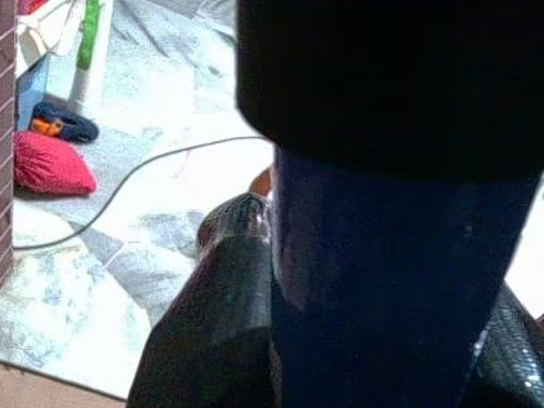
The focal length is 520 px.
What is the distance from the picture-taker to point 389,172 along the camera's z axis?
5.0 cm

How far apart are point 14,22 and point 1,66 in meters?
0.053

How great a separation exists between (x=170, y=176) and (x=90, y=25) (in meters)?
0.392

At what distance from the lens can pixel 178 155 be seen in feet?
4.184

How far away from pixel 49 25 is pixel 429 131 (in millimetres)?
899

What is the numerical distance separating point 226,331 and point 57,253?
999 mm

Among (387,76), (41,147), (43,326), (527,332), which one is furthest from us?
(41,147)

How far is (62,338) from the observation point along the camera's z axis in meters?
0.872

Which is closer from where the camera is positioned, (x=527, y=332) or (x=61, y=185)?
(x=527, y=332)

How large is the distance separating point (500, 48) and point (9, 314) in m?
0.961

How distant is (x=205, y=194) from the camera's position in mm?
1213

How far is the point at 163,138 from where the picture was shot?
1296 mm

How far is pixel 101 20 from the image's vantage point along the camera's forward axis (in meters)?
1.039

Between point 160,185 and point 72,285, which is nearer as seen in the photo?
point 72,285

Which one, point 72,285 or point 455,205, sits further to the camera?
point 72,285

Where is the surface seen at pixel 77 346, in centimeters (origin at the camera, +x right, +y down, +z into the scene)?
(-31.7, 23.2, 87.2)

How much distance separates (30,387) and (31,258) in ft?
0.788

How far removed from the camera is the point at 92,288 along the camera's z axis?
3.118 feet

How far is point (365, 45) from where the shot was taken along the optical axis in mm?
46

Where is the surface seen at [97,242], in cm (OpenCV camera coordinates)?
(-33.7, 7.2, 102.5)

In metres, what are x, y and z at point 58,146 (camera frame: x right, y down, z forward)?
(-0.431, -0.117, 1.067)

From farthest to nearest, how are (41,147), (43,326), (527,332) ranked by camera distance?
1. (41,147)
2. (43,326)
3. (527,332)

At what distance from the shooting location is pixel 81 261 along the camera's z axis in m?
0.982
